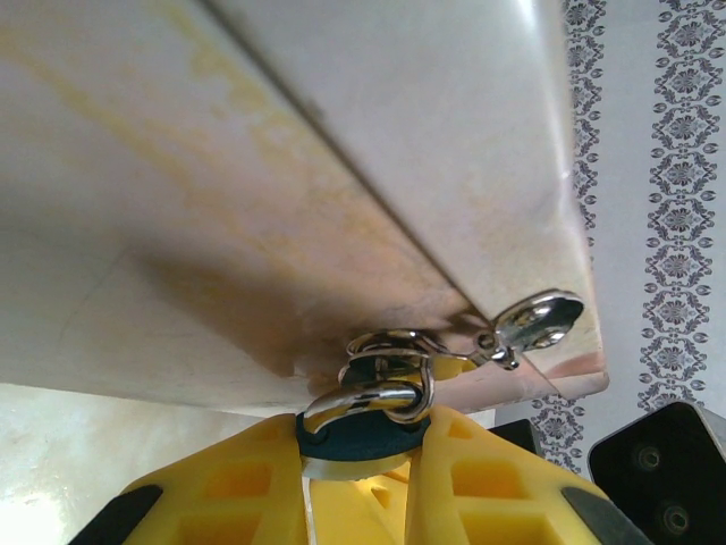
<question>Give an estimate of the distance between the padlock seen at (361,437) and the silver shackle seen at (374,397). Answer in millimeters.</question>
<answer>Just about 9 millimeters.</answer>
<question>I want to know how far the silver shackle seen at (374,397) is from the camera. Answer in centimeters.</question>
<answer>Roughly 7.1 centimeters.</answer>
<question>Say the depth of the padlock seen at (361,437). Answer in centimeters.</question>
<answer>Estimated at 7.5 centimeters.</answer>
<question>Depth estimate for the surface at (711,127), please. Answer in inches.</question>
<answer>Close to 21.9 inches.</answer>
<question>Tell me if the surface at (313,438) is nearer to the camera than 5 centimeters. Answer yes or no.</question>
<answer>no</answer>
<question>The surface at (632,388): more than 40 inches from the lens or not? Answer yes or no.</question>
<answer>no</answer>
